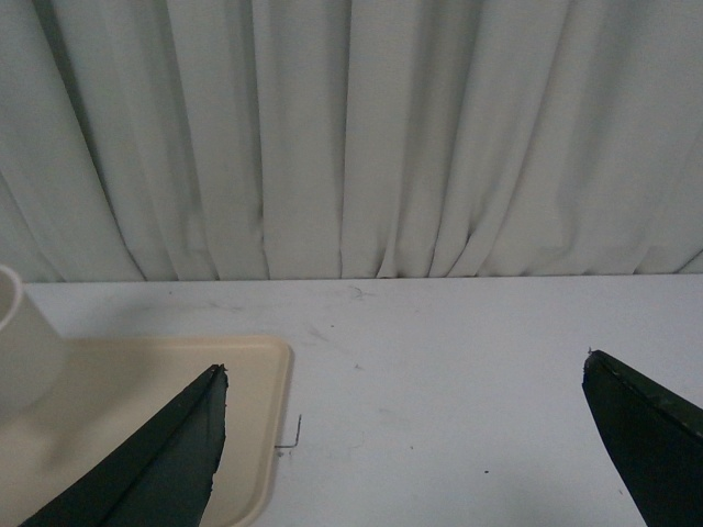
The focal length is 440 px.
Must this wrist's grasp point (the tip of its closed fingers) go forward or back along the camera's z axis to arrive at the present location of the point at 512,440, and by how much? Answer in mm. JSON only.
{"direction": "forward", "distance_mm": 304}

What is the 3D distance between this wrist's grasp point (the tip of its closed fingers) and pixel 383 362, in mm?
405

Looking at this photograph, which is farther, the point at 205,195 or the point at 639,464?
the point at 205,195

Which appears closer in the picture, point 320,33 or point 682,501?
point 682,501

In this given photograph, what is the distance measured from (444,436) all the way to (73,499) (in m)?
0.389

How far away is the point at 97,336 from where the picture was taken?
1.768 ft

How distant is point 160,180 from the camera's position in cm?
52.0

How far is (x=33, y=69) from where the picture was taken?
0.455 metres

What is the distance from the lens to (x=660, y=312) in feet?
1.878

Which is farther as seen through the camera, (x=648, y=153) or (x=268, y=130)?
(x=648, y=153)

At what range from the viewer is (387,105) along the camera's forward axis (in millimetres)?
471

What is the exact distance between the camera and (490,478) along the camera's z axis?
37.2 cm

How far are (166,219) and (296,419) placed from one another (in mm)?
307

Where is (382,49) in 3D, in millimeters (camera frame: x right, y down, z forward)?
(31, -221, 440)

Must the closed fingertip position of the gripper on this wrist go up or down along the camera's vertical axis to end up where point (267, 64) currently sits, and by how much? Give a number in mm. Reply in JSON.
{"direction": "up", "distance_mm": 230}

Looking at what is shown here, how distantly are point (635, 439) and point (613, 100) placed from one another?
52.1 cm

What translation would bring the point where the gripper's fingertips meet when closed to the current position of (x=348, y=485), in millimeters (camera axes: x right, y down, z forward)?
(-11, 160, 265)

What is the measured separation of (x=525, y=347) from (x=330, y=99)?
36.4 centimetres

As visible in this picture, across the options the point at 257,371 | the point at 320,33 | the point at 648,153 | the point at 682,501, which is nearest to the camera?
the point at 682,501

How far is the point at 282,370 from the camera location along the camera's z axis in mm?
474

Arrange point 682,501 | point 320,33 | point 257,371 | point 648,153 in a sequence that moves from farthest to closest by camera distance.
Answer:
point 648,153
point 257,371
point 320,33
point 682,501

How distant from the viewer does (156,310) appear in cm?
58.5

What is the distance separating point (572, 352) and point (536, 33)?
350 millimetres

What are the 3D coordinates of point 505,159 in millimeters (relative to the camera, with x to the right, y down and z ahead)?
(181, -129, 514)

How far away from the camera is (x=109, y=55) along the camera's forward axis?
1.489ft

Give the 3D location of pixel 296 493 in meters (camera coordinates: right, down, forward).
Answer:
(-0.046, 0.186, 0.360)
